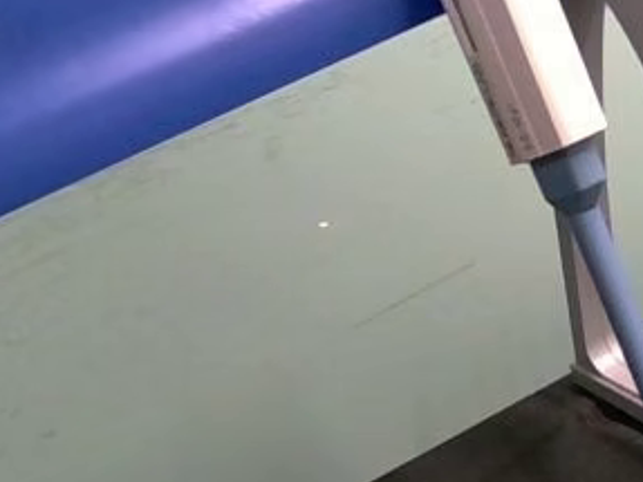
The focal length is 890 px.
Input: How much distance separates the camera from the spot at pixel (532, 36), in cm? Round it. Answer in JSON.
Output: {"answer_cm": 23}
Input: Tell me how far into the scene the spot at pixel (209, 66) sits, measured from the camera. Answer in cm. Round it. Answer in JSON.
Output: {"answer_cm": 24}
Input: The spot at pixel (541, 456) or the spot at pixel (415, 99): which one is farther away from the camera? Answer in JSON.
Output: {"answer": "spot at pixel (415, 99)"}
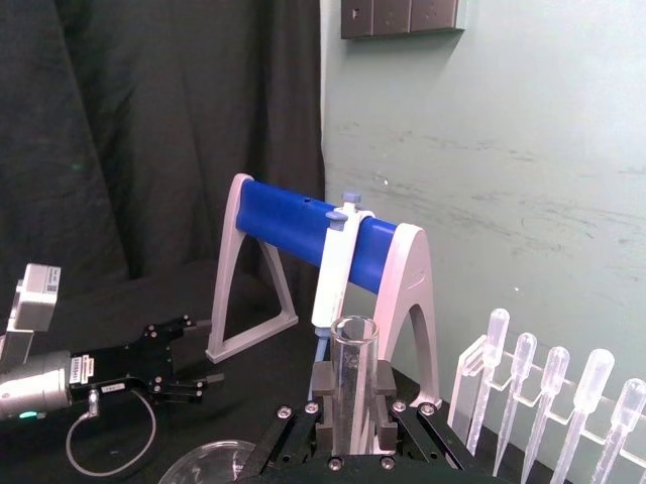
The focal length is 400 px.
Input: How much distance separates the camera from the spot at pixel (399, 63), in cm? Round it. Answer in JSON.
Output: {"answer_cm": 78}
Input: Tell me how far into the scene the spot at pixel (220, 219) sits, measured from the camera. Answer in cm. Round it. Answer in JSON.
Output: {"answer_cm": 94}
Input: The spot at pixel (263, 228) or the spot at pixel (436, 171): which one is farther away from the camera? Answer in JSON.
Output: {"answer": "spot at pixel (436, 171)"}
